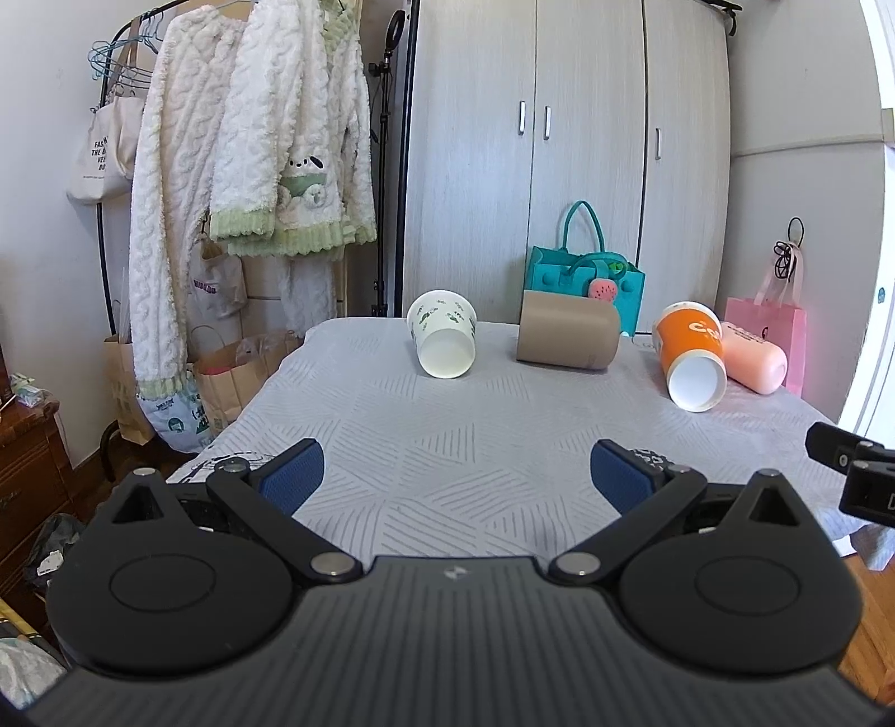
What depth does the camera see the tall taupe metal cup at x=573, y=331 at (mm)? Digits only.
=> 414
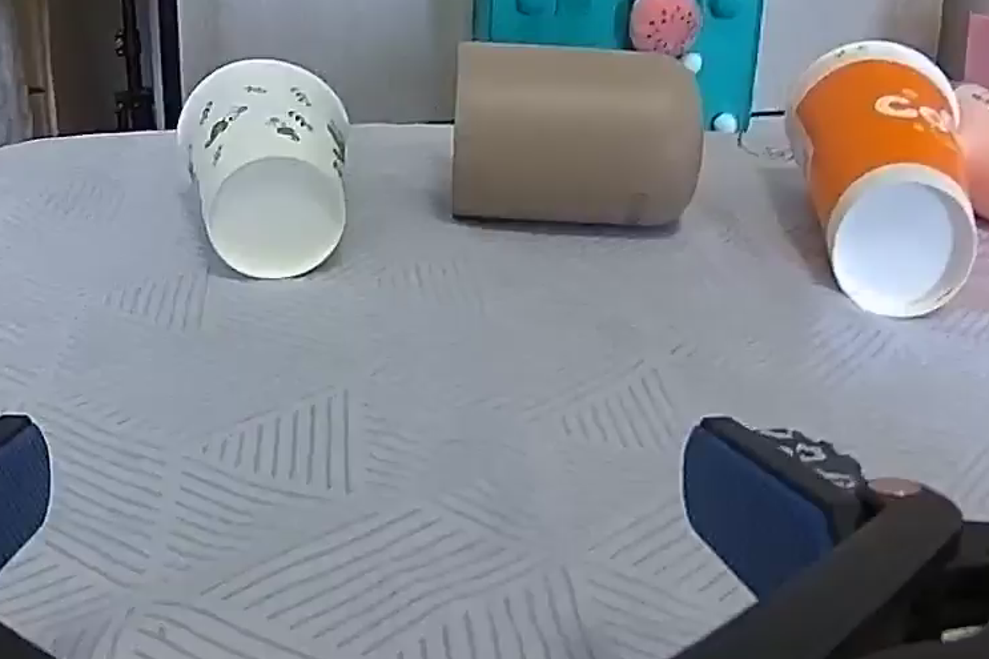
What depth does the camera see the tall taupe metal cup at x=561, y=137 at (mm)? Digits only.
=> 403
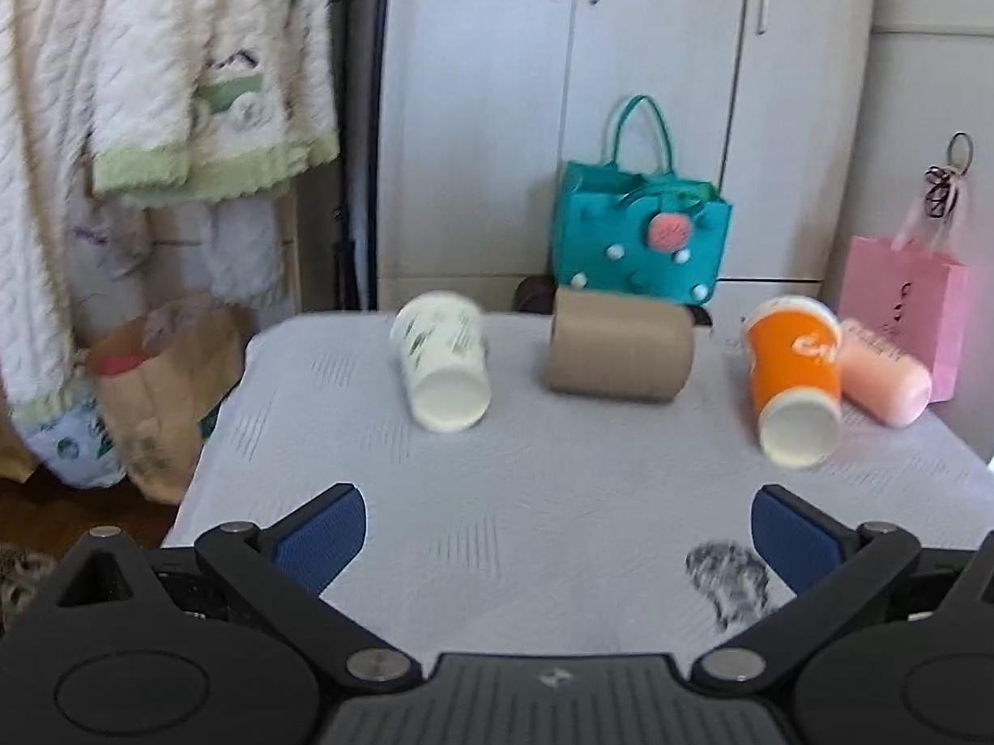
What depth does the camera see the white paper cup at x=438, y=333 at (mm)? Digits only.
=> 406
